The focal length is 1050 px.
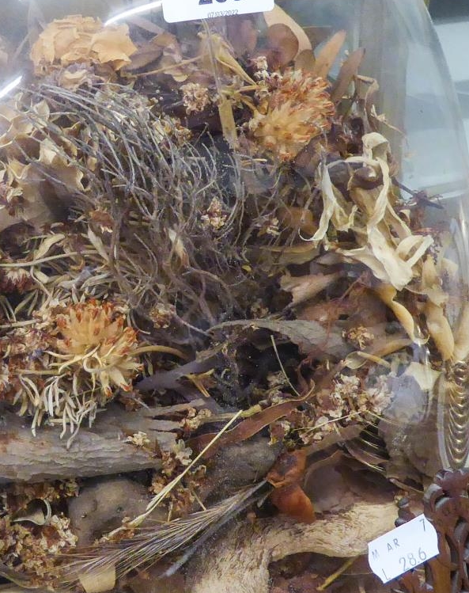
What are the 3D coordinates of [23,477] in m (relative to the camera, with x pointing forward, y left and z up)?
(0.50, 0.10, -0.09)

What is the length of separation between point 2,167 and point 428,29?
0.89 feet

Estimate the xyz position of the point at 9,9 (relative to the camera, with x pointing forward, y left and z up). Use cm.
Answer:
(51, 11, 14)

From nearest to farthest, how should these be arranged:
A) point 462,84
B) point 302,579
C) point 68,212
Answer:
point 68,212, point 302,579, point 462,84

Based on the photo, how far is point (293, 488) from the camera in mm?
557

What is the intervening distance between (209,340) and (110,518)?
0.34 ft

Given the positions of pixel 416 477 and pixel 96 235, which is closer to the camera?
pixel 96 235

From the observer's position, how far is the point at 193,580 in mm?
557

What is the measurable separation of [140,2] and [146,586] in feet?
0.98

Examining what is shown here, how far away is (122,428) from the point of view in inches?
20.0

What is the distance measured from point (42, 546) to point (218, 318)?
0.14 metres

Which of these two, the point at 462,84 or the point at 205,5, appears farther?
the point at 462,84

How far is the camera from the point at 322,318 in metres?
0.55

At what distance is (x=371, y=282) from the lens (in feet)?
1.83

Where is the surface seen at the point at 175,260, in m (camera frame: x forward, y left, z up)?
(0.52, 0.03, 0.02)

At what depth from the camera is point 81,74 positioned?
510 mm

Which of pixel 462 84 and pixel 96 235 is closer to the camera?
pixel 96 235

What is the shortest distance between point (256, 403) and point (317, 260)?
0.26 feet

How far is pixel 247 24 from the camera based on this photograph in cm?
54

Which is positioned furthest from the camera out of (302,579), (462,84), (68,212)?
(462,84)

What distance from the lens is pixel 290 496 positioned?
22.0 inches

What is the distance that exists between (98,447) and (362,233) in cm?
18

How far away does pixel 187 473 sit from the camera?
0.52 metres
